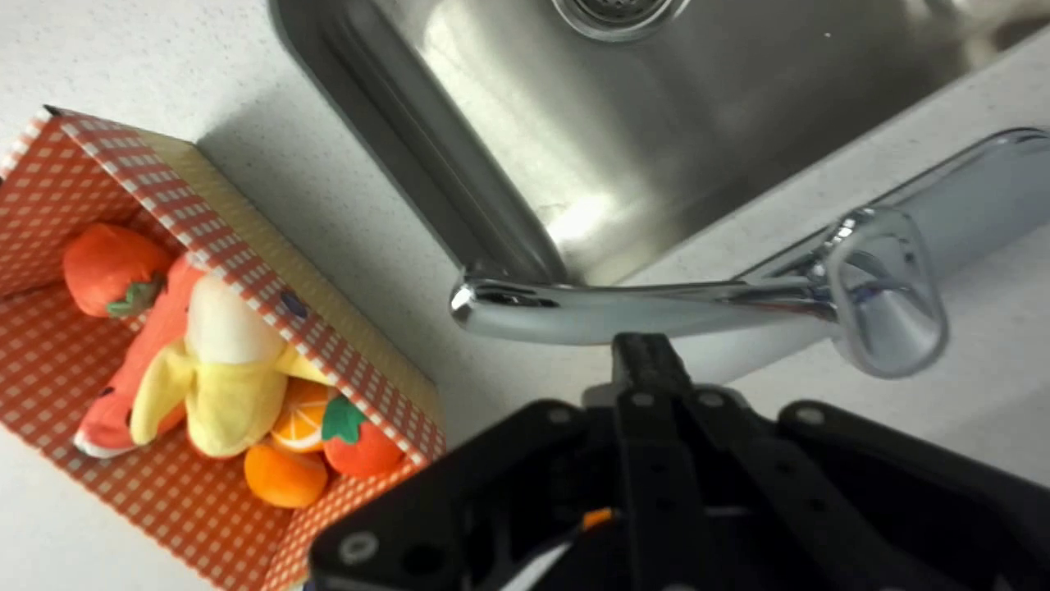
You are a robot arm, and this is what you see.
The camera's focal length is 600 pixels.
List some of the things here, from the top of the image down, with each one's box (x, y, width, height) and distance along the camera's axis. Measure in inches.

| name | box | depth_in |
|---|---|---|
| stainless steel sink | [272, 0, 778, 285] | 19.7 |
| red checkered box | [0, 108, 444, 481] | 11.9 |
| orange plush toy | [62, 223, 111, 95] | 13.7 |
| banana plush toy | [130, 274, 198, 184] | 12.8 |
| orange slice plush toy | [271, 378, 65, 75] | 15.0 |
| orange plush toy | [322, 396, 82, 82] | 13.9 |
| orange plush toy | [244, 440, 84, 69] | 15.5 |

